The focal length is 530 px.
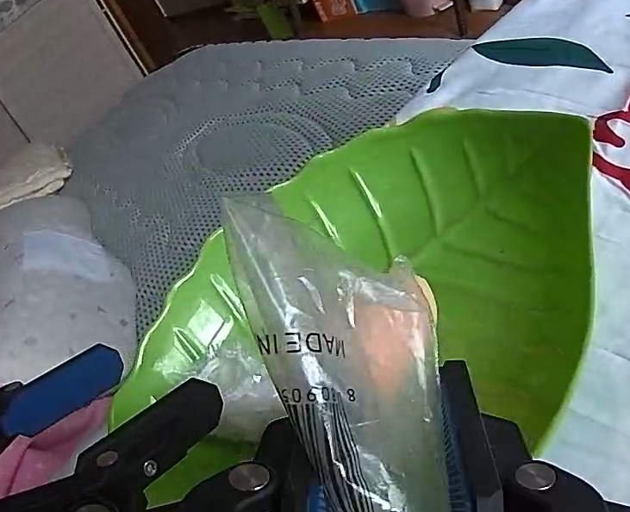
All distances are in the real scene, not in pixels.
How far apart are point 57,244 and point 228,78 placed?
2.745 feet

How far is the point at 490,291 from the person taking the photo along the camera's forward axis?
0.678 feet

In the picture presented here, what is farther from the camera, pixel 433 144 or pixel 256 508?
pixel 433 144

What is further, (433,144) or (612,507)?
(433,144)

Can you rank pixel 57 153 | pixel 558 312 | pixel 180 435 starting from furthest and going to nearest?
pixel 57 153
pixel 558 312
pixel 180 435

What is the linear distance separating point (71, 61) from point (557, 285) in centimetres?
323.6

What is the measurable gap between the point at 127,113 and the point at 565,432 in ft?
6.171

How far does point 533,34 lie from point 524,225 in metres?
0.188

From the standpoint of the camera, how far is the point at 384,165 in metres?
0.250

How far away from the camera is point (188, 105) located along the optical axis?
59.68 inches

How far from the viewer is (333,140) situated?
0.980m

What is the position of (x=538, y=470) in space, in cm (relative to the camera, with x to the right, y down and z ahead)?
(3.5, 3.5, 7.6)

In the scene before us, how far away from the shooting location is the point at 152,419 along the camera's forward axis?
0.484 ft

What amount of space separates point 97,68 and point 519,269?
324.1 cm

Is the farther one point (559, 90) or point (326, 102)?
point (326, 102)

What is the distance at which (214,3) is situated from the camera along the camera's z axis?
3784mm

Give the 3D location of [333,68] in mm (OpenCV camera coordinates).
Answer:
(37, -450, 1225)

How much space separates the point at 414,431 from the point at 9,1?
3.278 metres

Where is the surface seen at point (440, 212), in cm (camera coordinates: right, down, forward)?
(5.8, -2.0, 24.2)

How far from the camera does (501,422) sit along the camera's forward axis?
0.092 metres

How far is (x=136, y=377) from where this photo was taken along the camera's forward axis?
8.63 inches

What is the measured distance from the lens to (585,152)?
0.182 metres

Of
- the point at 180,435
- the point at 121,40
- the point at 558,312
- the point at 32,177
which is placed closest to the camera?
the point at 180,435
